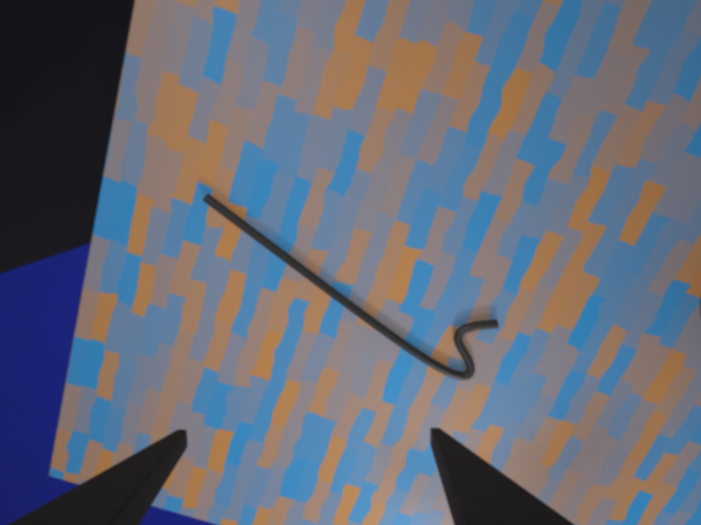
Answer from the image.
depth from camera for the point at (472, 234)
30.8 cm.
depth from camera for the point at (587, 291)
31.6 cm.
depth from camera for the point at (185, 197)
30.8 cm.
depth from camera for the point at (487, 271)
31.5 cm.
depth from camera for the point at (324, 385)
34.3 cm.
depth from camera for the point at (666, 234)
30.4 cm.
